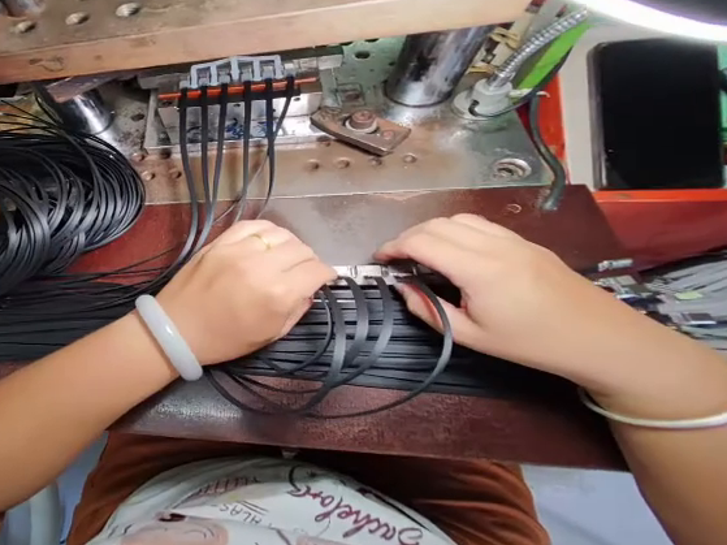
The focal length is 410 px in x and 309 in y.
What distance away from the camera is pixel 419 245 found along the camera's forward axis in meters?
0.27

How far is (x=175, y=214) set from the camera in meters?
0.32

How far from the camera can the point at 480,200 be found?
370 millimetres

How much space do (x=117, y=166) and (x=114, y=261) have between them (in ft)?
0.38

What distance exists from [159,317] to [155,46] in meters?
0.19

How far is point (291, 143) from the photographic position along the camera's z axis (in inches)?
14.31

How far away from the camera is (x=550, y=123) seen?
0.42 metres

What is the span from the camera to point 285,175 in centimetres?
35.4

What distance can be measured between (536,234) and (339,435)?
22.5 centimetres

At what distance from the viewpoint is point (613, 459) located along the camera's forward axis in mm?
326

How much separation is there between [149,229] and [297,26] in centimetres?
22.3

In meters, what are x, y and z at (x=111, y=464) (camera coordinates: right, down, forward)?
(-0.250, 0.274, 0.403)

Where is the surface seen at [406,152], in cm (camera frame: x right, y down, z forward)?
(3.4, -13.3, 37.8)

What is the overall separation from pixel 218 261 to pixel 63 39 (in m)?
0.17

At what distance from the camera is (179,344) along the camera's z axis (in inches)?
8.32

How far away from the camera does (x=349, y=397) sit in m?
0.30

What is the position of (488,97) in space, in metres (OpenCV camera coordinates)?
(0.094, -0.187, 0.382)
